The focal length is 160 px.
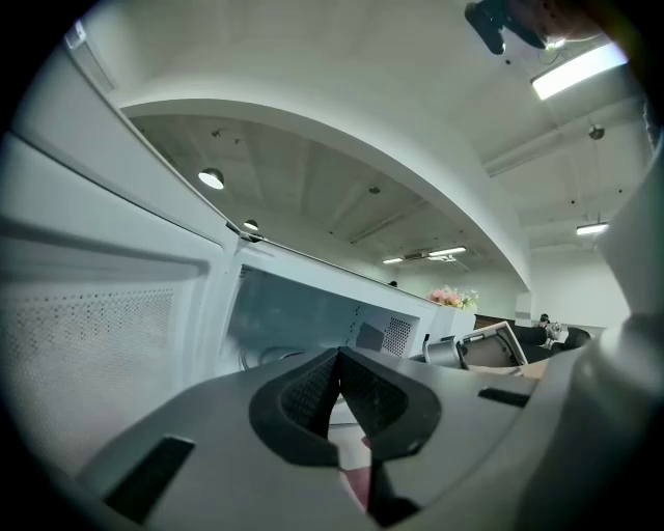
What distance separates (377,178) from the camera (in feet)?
7.65

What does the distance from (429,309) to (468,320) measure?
0.320ft

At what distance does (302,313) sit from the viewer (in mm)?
425

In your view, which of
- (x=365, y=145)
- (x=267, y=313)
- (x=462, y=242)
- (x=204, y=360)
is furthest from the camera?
(x=462, y=242)

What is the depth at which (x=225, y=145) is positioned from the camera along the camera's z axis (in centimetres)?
217.0

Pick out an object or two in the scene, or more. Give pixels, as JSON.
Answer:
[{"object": "door", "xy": [93, 342]}]

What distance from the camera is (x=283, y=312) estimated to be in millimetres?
409

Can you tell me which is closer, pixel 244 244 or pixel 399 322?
pixel 244 244

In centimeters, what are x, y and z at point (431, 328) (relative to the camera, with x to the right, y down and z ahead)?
(17.4, 11.0, 24.4)

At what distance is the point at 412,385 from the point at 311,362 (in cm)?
5.3

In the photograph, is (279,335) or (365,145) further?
(365,145)

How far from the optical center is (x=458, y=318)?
22.5 cm

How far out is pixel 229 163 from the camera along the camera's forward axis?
2.63 m

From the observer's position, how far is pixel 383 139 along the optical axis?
1.09 m

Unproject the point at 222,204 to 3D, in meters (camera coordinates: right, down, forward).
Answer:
(-3.355, -1.875, 3.959)

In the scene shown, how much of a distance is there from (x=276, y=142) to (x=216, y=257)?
2.97 m

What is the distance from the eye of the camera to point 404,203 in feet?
8.77

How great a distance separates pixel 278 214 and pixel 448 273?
214.02 inches
